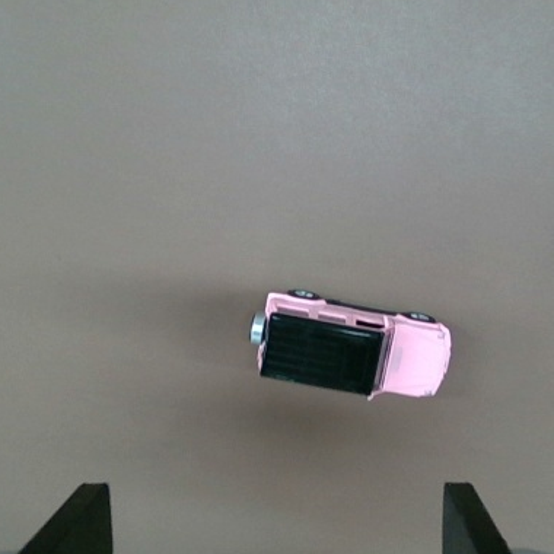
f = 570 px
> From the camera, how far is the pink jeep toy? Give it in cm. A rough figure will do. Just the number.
34
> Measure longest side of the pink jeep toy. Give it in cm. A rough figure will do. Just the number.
13
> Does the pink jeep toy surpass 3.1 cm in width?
Yes.
